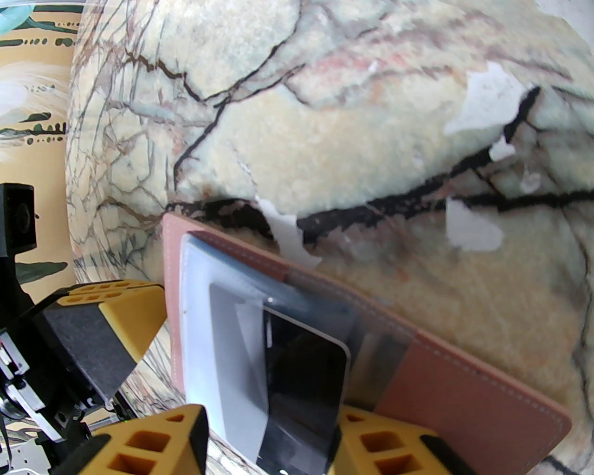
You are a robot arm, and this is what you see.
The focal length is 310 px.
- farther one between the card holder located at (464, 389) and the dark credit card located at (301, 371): The dark credit card.
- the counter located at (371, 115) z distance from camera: 72 millimeters.
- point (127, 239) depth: 212 millimeters.
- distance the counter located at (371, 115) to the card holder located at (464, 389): 74 millimeters.
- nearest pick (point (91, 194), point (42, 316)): Point (42, 316).
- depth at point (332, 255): 89 millimeters.
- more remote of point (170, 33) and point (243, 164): Point (170, 33).
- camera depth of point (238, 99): 106 millimeters.
